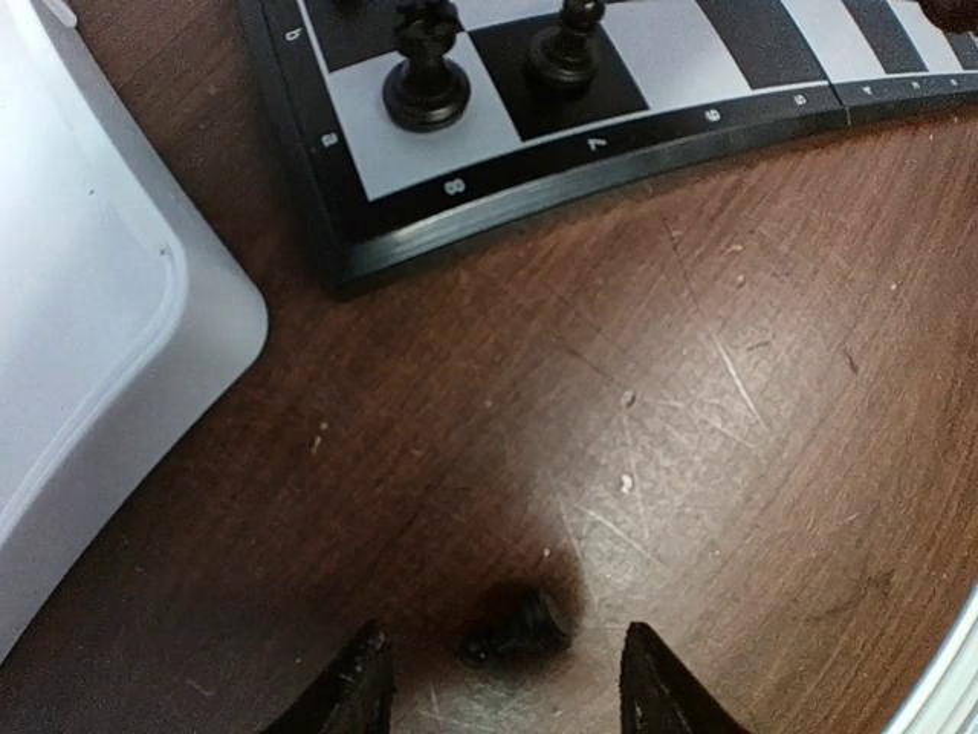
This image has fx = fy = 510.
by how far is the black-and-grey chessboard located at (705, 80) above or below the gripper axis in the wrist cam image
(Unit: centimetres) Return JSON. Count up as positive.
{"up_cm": 11.0}

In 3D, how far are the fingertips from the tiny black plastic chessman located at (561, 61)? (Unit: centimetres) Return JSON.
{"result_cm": 11.9}

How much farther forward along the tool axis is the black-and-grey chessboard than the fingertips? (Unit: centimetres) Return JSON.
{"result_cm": 6.0}

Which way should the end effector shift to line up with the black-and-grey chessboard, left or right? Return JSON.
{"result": "right"}

